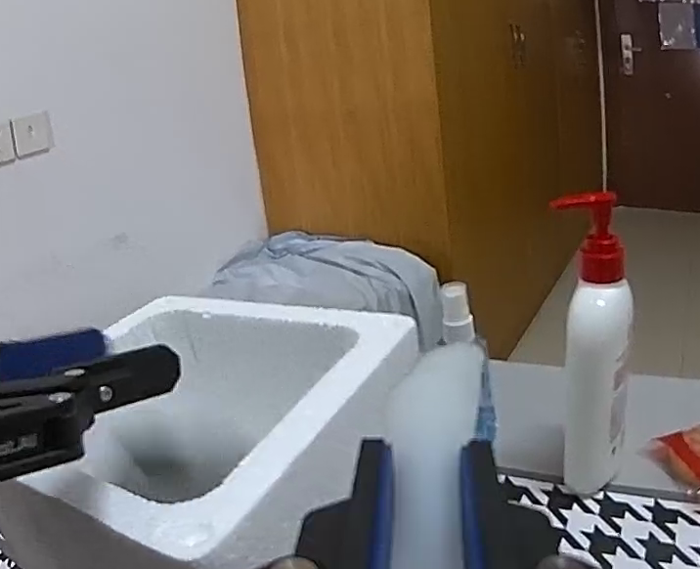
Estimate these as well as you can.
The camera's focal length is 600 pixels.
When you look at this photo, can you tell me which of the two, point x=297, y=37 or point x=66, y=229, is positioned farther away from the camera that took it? point x=297, y=37
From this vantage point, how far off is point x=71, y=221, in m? about 1.24 m
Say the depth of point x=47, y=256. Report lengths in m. about 1.19 m
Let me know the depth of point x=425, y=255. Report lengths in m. about 1.57 m
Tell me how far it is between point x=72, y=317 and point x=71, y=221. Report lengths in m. about 0.21 m
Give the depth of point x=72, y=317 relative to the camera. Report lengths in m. about 1.26 m
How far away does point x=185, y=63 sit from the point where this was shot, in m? about 1.46 m
